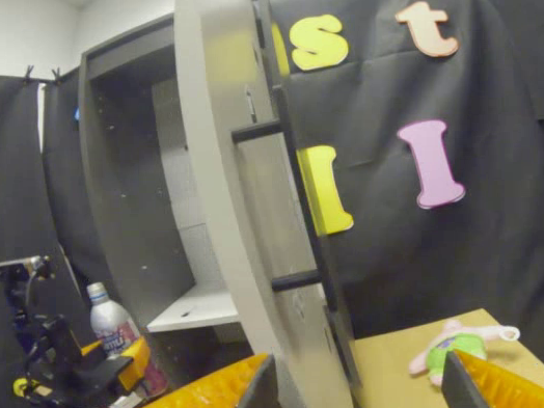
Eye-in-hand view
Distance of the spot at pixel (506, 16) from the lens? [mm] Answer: The spot at pixel (506, 16) sits about 681 mm away.
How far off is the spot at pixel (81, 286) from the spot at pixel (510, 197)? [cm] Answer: Straight line: 139.9 cm.
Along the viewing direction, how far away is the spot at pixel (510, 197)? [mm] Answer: Maybe 750 mm.
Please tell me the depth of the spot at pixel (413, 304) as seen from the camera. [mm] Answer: 847 mm from the camera.
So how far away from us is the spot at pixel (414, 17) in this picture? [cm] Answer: Close to 84.0 cm.
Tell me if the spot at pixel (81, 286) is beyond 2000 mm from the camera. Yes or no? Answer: no
